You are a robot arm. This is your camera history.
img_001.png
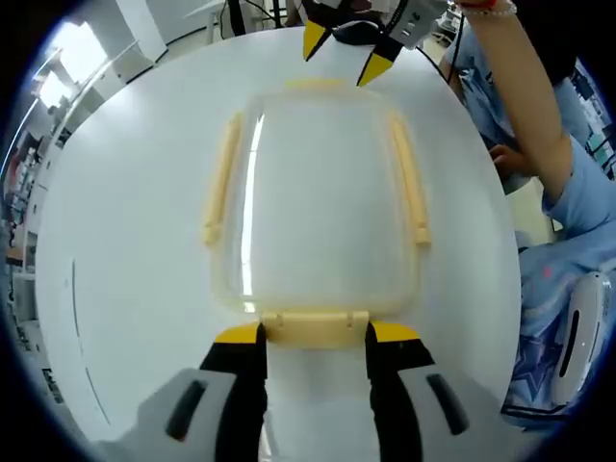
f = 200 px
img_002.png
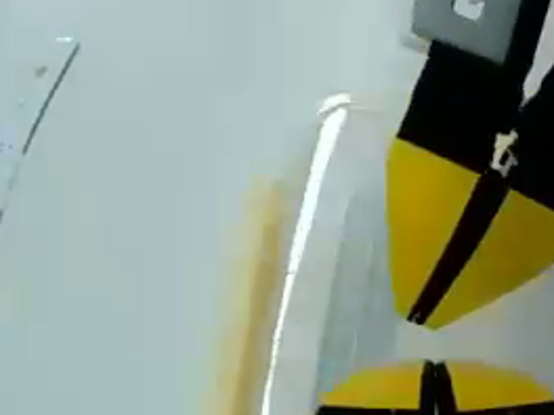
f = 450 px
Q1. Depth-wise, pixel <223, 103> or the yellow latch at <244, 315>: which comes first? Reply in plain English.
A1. That's the yellow latch at <244, 315>.

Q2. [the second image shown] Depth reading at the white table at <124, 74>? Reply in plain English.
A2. The white table at <124, 74> sits about 0.341 m away.

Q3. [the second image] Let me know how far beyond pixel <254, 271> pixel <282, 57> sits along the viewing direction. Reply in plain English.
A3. Depth difference is 0.051 m.

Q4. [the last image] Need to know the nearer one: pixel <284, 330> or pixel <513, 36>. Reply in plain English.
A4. It looks like pixel <513, 36> is nearer.

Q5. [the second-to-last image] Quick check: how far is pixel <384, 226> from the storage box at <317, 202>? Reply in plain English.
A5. The distance is about 0.050 m.

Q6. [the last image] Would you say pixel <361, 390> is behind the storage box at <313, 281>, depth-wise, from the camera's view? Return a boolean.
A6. False

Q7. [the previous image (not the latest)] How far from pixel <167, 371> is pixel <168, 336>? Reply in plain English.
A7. Looks like 0.037 m.

